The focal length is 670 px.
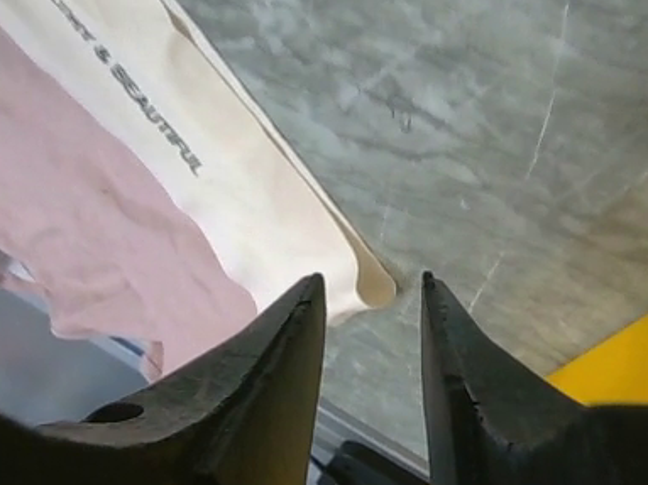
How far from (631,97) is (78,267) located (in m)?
0.321

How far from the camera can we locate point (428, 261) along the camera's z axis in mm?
246

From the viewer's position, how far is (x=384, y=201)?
23.7 centimetres

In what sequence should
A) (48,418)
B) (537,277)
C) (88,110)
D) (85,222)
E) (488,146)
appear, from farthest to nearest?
(48,418) > (85,222) > (88,110) > (537,277) > (488,146)

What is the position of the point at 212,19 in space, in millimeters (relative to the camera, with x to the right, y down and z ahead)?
(-36, -73, 218)

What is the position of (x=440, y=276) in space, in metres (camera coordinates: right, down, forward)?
(0.044, 0.013, 0.249)

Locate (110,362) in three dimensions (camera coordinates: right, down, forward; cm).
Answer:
(-14.2, 8.0, 46.7)

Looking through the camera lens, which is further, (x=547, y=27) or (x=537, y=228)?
(x=537, y=228)

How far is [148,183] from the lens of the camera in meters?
0.298

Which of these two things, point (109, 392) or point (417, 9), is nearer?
point (417, 9)

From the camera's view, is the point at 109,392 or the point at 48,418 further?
the point at 48,418

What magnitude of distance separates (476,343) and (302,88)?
0.455 ft

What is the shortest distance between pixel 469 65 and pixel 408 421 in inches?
8.15

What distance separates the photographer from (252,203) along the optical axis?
0.889 feet

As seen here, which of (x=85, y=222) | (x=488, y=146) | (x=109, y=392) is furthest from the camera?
(x=109, y=392)

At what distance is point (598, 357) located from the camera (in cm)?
21.7

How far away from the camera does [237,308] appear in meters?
0.327

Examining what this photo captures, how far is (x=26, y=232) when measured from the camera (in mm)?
396

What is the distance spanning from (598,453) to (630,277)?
7.56 inches

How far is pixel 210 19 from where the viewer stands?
0.219 meters

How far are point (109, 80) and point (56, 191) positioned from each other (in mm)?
106

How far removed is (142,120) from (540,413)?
0.742ft

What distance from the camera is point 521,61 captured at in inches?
6.83
